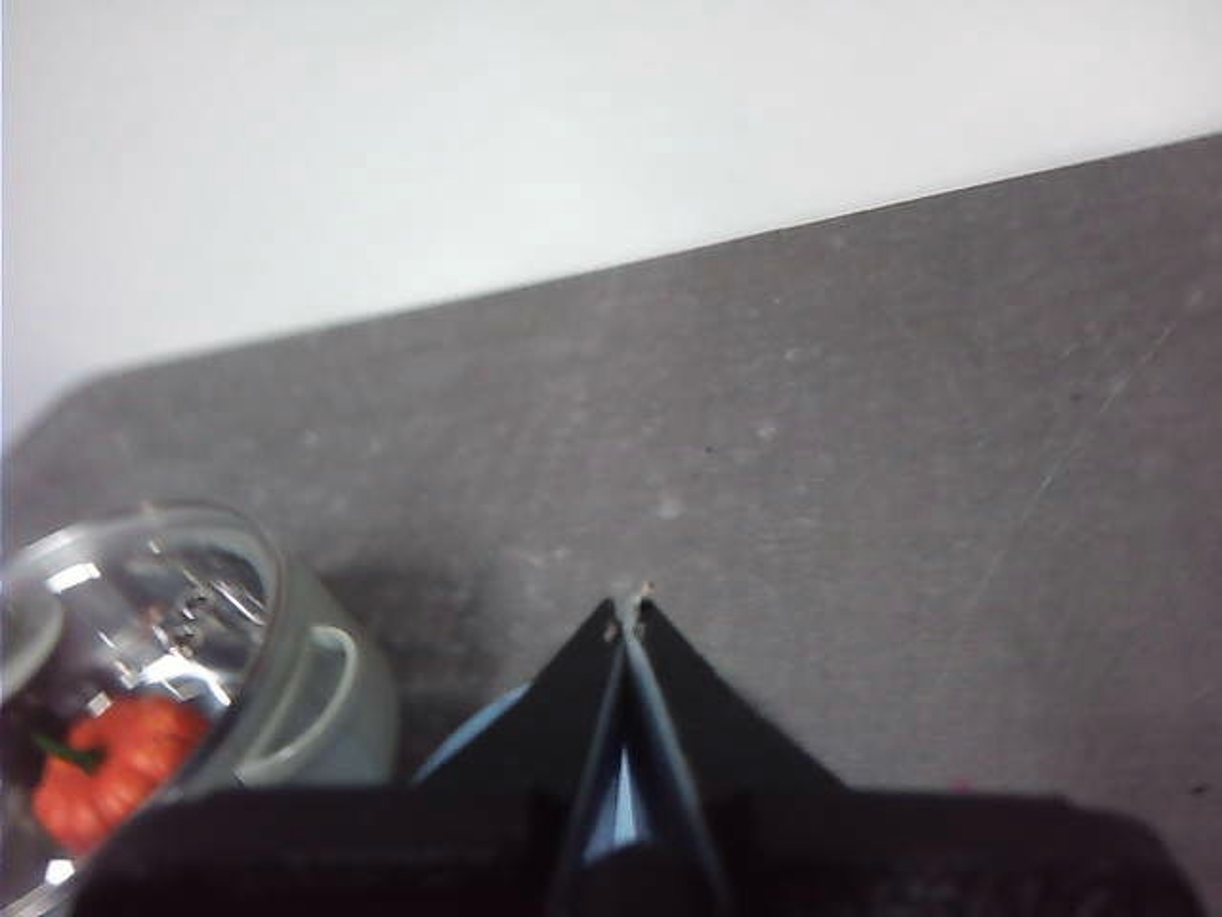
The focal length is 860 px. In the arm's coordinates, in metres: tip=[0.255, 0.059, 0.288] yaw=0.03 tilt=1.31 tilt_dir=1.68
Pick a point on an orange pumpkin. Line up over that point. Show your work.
Orange pumpkin: pixel (121, 767)
Where the gripper would land: below the image
Gap right in the image ≈ -0.276 m
Gap up in the image ≈ 0.130 m
Image right, in the arm's axes = (cos(yaw), sin(yaw)) = (cos(0.03), sin(0.03)) = (1.000, 0.030)
Image up, in the arm's axes = (-sin(yaw), cos(yaw)) = (-0.030, 1.000)
Move = gap right · image right + gap up · image up = -0.276 · (1.000, 0.030) + 0.130 · (-0.030, 1.000) = (-0.280, 0.122) m
New position = tip + move = (0.255, 0.059) + (-0.280, 0.122) = (-0.025, 0.181) m
Length of the move = √((-0.280)² + 0.122²) = 0.305 m
Lined up already (within 0.02 m)? 0.305 ≥ 0.02, so no
